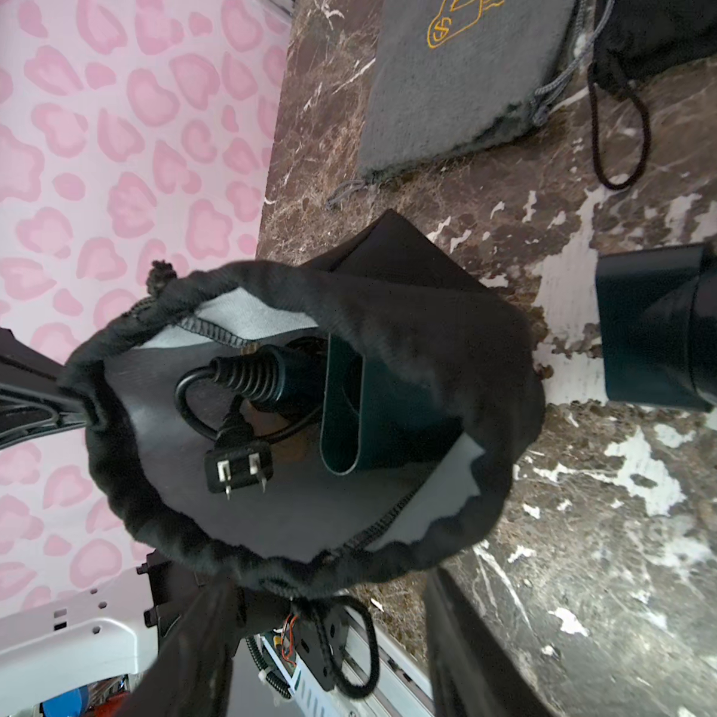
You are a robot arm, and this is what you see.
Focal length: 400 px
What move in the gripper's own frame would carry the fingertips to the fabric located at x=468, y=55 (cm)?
11.1 to the right, 14.8 up, 33.0 forward
